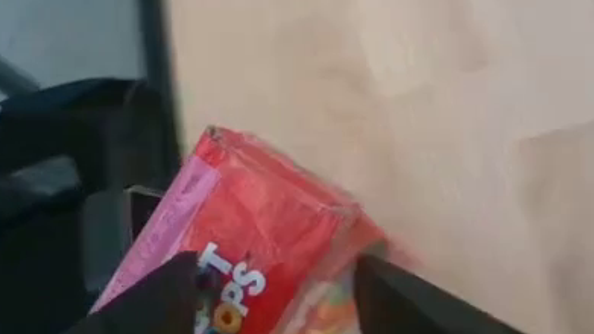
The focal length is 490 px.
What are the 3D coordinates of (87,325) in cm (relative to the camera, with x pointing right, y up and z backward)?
(-3.0, -2.3, -6.7)

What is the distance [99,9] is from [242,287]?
0.263 meters

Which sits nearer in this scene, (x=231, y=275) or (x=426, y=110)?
(x=231, y=275)

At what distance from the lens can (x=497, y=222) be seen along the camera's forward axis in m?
0.203

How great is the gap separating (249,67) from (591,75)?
0.484 ft

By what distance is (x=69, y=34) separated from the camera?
314 mm

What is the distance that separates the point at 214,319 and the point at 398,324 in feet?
0.127

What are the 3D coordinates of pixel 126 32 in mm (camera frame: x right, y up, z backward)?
(-103, 81, -290)

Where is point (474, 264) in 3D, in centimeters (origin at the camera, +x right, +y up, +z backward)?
(7.0, -3.9, -20.2)

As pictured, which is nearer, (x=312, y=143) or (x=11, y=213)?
(x=312, y=143)

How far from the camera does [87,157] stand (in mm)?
278

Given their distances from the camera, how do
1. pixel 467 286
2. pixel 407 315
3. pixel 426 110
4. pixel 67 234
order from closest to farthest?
1. pixel 407 315
2. pixel 467 286
3. pixel 426 110
4. pixel 67 234

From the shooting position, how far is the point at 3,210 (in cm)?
29.8

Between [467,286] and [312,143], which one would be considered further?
[312,143]

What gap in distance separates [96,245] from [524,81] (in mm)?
187

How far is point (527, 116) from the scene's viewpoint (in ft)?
0.682

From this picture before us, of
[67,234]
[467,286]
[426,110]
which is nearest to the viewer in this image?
[467,286]

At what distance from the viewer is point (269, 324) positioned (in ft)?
0.334

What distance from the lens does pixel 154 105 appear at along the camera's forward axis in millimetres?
270

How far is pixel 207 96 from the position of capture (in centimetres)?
26.1

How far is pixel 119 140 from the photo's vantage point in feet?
0.890

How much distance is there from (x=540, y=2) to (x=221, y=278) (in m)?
0.184

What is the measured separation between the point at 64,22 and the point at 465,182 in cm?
27.1
